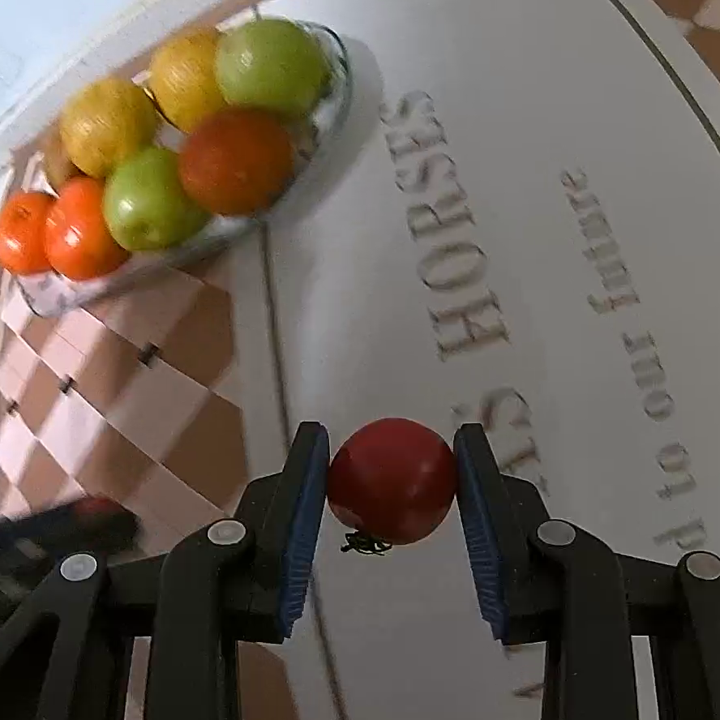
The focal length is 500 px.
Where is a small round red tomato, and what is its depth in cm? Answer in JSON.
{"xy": [390, 485], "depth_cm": 10.3}
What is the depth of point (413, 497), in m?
0.103
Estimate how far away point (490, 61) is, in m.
0.241
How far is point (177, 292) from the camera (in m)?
0.264
